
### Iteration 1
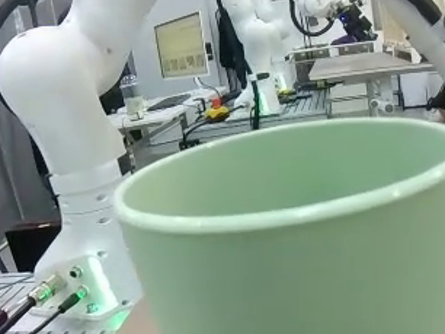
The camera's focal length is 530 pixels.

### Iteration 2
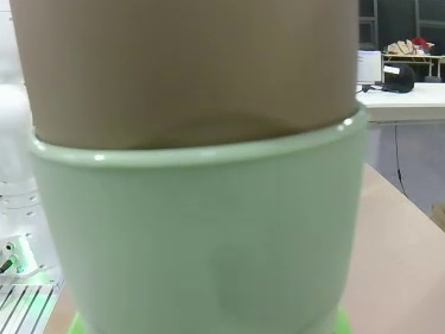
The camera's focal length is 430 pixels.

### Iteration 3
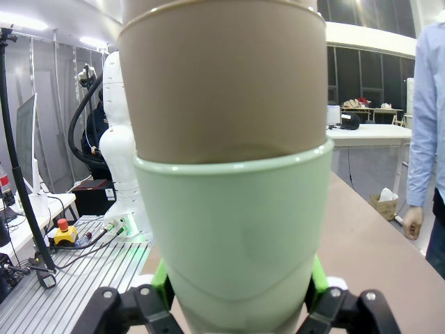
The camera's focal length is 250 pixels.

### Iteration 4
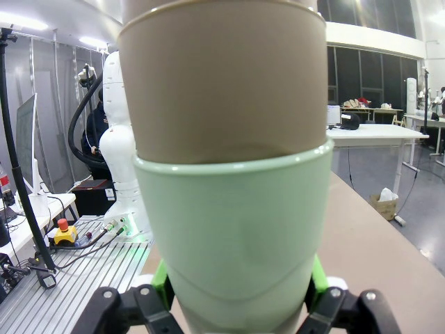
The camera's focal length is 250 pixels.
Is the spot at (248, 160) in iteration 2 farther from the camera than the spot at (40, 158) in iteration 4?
No.
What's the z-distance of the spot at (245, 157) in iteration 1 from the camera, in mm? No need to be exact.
143 millimetres.
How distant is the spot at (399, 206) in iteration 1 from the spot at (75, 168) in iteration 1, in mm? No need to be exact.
630 millimetres.
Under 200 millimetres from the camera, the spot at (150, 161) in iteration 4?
Yes.
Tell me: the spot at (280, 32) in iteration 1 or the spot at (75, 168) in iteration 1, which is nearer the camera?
The spot at (75, 168) in iteration 1.
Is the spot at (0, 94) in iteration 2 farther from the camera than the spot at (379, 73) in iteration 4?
No.
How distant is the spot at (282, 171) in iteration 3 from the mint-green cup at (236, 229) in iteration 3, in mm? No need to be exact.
20 millimetres.
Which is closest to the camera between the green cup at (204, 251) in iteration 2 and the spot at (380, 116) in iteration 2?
The green cup at (204, 251) in iteration 2.
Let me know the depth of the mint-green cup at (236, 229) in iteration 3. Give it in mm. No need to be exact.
66 millimetres.
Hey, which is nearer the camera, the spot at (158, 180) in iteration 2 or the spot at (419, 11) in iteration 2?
The spot at (158, 180) in iteration 2.
